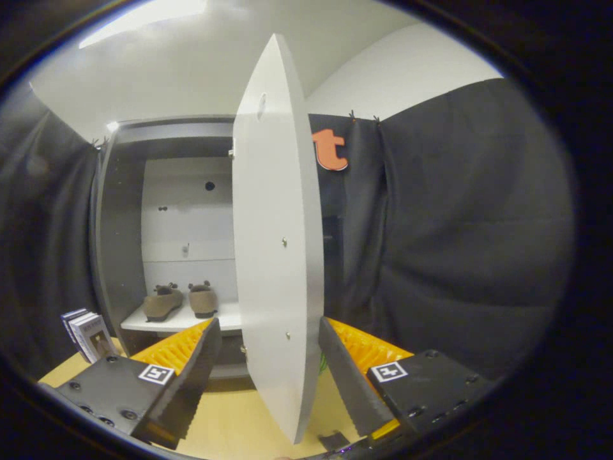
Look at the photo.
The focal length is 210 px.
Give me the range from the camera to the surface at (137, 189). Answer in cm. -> 54.4cm
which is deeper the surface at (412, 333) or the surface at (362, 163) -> the surface at (362, 163)
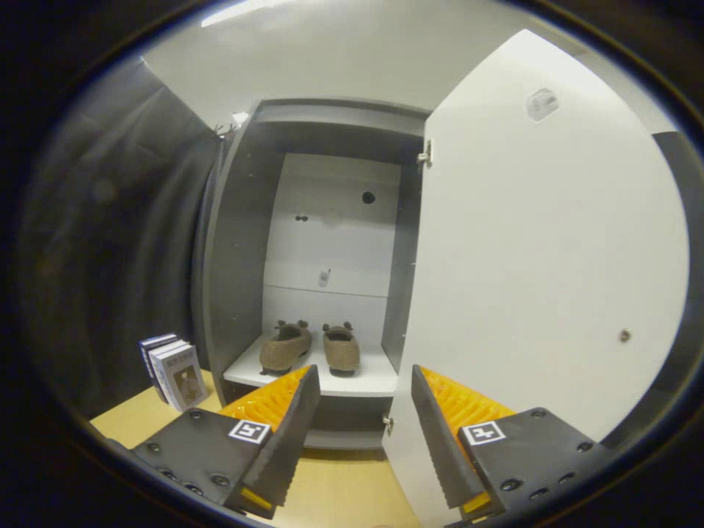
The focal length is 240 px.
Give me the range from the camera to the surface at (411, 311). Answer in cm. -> 39.1cm
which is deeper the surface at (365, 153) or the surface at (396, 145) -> the surface at (365, 153)
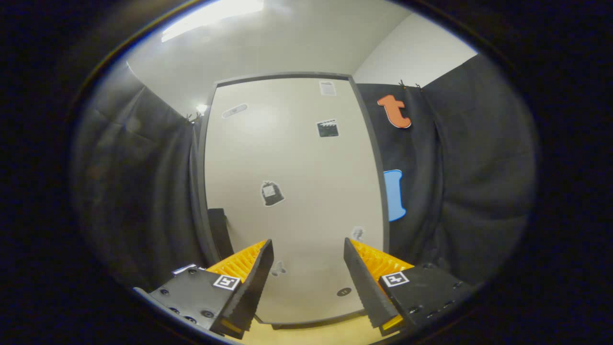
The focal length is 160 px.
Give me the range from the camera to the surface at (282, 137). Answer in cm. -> 28.2cm
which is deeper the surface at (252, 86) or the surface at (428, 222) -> the surface at (428, 222)
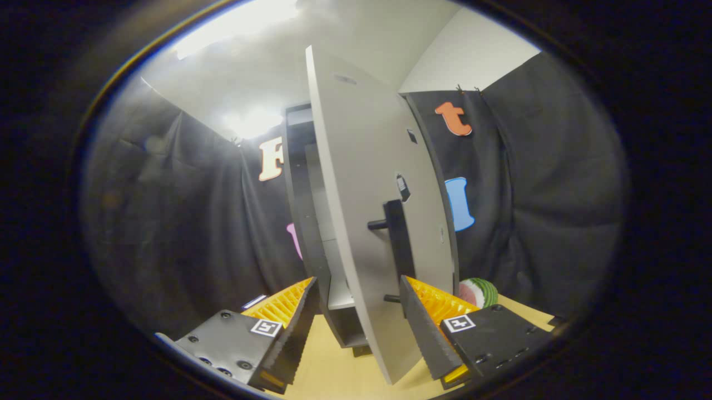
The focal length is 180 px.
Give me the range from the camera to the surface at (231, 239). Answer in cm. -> 79.2cm
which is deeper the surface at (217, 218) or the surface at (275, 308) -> the surface at (217, 218)
